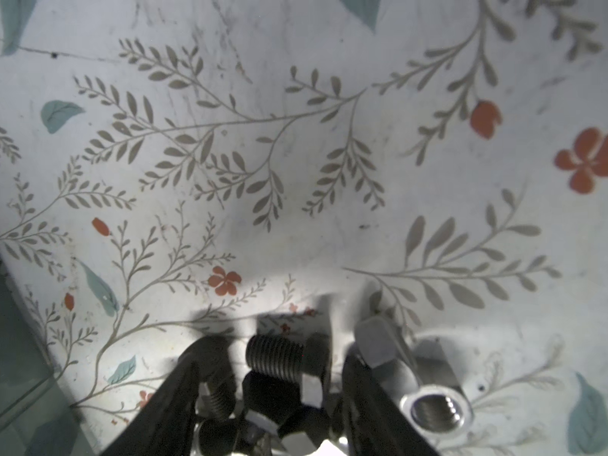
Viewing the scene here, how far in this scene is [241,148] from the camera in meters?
0.094

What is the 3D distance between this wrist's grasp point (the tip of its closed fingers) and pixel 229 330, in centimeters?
3.2

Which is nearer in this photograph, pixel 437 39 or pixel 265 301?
pixel 437 39

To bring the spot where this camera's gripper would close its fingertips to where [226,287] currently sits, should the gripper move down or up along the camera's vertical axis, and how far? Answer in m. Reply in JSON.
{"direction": "up", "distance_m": 0.024}

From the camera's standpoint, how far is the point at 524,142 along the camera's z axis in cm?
8.7

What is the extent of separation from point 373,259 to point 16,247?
179mm

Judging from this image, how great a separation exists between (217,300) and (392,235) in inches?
3.08

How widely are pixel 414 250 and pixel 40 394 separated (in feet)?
0.670

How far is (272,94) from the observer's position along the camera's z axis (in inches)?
3.49

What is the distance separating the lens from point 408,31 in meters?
0.081

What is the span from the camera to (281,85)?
0.088m

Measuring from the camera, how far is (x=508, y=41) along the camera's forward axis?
8.1 cm

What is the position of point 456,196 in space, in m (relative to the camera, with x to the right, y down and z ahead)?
(0.050, -0.010, 0.093)

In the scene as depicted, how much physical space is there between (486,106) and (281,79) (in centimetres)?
6.4

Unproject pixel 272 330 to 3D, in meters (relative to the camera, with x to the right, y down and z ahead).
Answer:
(-0.015, 0.043, 0.115)

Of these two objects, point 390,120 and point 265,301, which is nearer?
point 390,120

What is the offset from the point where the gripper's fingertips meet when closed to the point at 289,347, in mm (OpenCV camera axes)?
(7, -4, 8)

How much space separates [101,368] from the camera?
0.133 meters

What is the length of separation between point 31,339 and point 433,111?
221 millimetres

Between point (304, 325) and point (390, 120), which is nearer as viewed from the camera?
point (390, 120)

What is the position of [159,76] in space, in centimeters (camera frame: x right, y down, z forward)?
(-5.5, -5.4, 9.0)

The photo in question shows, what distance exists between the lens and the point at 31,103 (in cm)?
9.6

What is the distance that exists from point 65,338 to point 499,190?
21.4 cm

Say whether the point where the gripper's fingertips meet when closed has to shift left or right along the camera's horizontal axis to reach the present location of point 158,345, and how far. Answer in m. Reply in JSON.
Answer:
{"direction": "left", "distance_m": 0.061}

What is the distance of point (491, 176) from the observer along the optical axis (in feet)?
0.297
